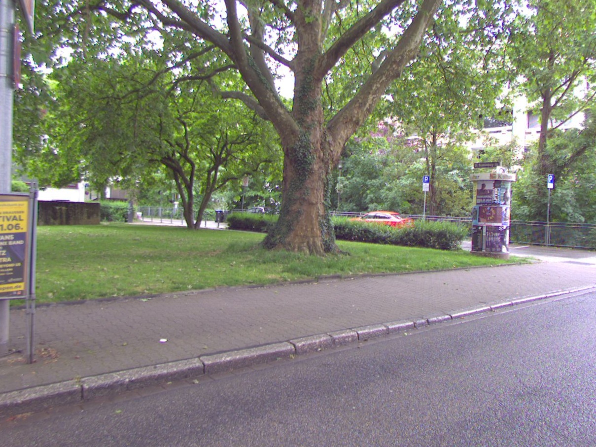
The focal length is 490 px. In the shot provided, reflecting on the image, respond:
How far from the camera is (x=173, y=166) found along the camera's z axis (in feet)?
82.8

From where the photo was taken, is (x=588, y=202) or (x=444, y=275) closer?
(x=444, y=275)

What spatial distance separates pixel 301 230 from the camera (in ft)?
40.0

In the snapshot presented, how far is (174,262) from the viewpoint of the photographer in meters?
10.4

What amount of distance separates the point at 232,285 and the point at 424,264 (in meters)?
5.79

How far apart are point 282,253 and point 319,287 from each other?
2.44 metres

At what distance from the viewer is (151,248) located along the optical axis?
45.1ft

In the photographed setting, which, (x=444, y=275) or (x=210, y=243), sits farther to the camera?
(x=210, y=243)

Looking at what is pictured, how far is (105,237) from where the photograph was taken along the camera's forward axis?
1628 cm

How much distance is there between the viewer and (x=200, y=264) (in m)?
10.2

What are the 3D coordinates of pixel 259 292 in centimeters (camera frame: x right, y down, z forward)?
(-67, 114, 842)

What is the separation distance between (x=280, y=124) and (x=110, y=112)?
7569 mm

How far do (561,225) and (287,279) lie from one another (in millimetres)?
20323

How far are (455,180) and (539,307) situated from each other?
28855 mm

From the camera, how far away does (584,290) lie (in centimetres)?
1093

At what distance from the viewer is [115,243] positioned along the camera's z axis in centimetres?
1488

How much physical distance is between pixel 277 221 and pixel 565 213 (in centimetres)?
2134

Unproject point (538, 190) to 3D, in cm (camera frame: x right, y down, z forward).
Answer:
(1241, -162, 2543)

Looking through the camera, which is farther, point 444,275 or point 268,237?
point 268,237

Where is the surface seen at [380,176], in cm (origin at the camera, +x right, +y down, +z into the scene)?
(580, -322, 3465)

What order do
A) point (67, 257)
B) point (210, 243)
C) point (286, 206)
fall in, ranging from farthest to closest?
point (210, 243), point (286, 206), point (67, 257)

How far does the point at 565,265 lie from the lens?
15621mm

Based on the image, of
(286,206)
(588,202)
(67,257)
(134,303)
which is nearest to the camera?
(134,303)
